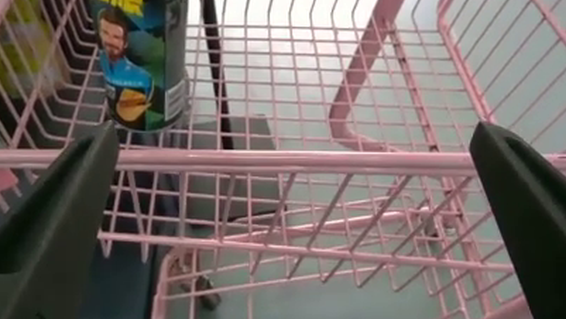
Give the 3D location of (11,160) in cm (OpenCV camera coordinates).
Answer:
(-12.2, 0.0, 20.1)

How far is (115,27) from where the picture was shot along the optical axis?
28.9 cm

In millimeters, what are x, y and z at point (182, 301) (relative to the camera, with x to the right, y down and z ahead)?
(-181, 256, 826)

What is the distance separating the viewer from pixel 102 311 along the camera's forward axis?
696 millimetres

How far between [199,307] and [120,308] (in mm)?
179

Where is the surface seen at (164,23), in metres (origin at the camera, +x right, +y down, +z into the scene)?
(-0.074, -0.086, 0.284)

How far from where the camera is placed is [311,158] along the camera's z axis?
0.200 meters

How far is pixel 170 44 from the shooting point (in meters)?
0.302

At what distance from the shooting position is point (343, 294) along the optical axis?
0.872 metres

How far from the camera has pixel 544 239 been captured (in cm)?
9.8

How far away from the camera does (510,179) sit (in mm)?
111

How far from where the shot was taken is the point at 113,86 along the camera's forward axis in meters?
0.326

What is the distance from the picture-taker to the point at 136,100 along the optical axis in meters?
0.333
